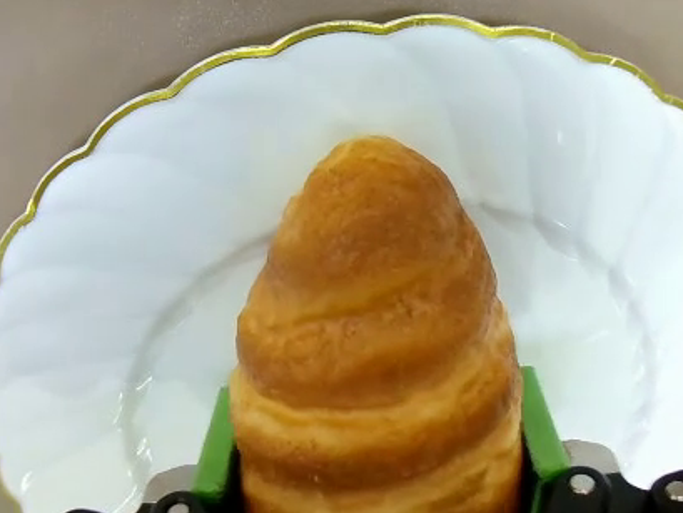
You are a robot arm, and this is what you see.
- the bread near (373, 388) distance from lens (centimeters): 10
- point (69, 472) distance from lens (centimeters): 14
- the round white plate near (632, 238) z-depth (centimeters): 12
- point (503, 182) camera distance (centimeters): 12
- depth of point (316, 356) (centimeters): 10
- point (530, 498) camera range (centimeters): 11
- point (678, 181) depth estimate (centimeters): 12
